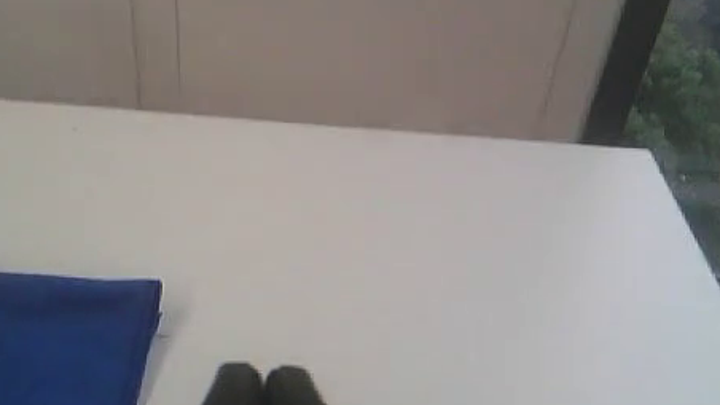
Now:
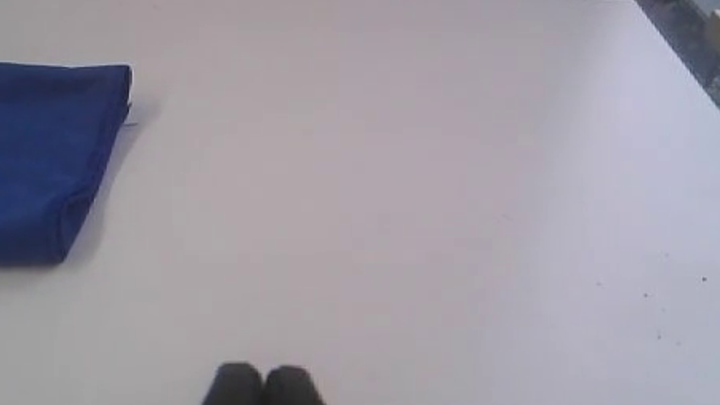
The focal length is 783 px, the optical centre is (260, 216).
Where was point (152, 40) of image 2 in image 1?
[178, 220]
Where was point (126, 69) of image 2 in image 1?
[157, 284]
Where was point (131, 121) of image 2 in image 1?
[161, 333]
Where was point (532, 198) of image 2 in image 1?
out of view
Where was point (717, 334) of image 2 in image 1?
out of view
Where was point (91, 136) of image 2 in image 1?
[123, 362]
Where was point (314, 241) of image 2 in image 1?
out of view
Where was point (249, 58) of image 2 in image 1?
[270, 241]
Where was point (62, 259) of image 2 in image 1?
out of view
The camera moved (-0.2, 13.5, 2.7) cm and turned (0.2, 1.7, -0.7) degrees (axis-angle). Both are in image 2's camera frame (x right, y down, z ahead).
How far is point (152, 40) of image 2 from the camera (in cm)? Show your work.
In image 1: (178, 220)
Lens distortion: small
With the camera's turn undone = (178, 220) rotated by (-0.2, -1.7, 0.7) degrees = (154, 222)
Disparity in y = 222 - 40 = 182 px
Pixels from centre = 222 - 216 = 6 px
Depth = (focal length * move down - pixels from centre * move ahead) / disparity = (783 * 13.5 - 6 * 2.7) / 182 = (10570.5 - 16.2) / 182 = 10554.3 / 182 = 58.0 cm
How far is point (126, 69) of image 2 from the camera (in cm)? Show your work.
In image 1: (157, 284)
Lens distortion: small
With the camera's turn undone = (157, 284) rotated by (-0.2, -1.7, 0.7) degrees = (132, 286)
Disparity in y = 286 - 69 = 217 px
Pixels from centre = 286 - 216 = 70 px
Depth = (focal length * move down - pixels from centre * move ahead) / disparity = (783 * 13.5 - 70 * 2.7) / 217 = (10570.5 - 189) / 217 = 10381.5 / 217 = 47.8 cm
